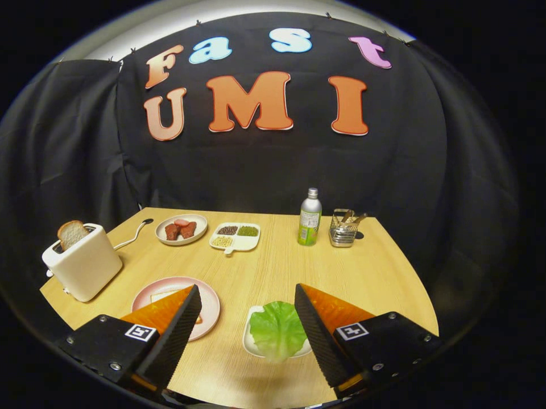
**Question:** What's the z-distance of the point at (309,325) from the camera?
A: 94 mm
B: 138 mm
C: 64 mm
D: 201 mm
**Answer:** A

**Question:** How far from the point at (190,162) is the white tray near (249,341)?
A: 910 mm
B: 1959 mm
C: 9083 mm
D: 4219 mm
**Answer:** A

**Question:** Note to self: check how much farther the point at (110,271) is from the camera than the white tray near (249,341).
A: 41 mm
B: 20 mm
C: 9 mm
D: 86 mm
**Answer:** D

**Question:** How much distance lies between the leafy greens near (277,329) and the pink plate near (210,309), point to point?
A: 147 mm
B: 71 mm
C: 35 mm
D: 17 mm
**Answer:** A

**Question:** Is the point at (95,161) nearer to the point the photo was taken from than the pink plate near (210,309)?
A: Yes
B: No
**Answer:** B

**Question:** nearer the camera? the point at (190,162) or the point at (98,268)
A: the point at (190,162)
B: the point at (98,268)
**Answer:** B

**Question:** How far back from the lens is the leafy greens near (277,329)?
A: 275 mm
B: 148 mm
**Answer:** A

